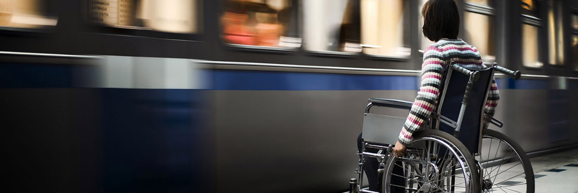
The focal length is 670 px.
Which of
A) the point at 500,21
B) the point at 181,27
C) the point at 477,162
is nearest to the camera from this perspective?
the point at 477,162

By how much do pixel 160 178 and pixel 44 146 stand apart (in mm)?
726

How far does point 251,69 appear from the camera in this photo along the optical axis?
4293 millimetres

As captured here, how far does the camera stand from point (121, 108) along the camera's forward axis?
3.59 meters

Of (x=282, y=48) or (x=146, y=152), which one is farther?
(x=282, y=48)

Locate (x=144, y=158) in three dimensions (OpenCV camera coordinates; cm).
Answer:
(-80, 34, 370)

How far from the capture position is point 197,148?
13.1ft

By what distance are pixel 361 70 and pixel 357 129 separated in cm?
46

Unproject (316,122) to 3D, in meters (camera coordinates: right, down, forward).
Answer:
(0.20, 0.19, 4.88)

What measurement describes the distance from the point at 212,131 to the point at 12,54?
1327mm

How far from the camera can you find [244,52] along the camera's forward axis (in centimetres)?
425

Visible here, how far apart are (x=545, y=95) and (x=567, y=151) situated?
1.11 meters

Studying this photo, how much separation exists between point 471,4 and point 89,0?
455cm

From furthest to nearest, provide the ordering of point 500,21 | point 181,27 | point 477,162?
1. point 500,21
2. point 181,27
3. point 477,162

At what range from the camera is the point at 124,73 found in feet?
11.8

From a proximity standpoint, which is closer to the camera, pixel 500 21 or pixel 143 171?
pixel 143 171

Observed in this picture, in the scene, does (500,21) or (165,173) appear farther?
(500,21)

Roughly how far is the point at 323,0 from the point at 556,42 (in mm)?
5173

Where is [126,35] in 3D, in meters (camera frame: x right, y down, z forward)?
(-0.87, -0.32, 3.59)

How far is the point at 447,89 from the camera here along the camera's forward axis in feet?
10.9

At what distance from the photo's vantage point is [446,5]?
341 centimetres

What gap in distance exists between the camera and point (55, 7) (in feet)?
10.9

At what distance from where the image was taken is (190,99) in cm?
392
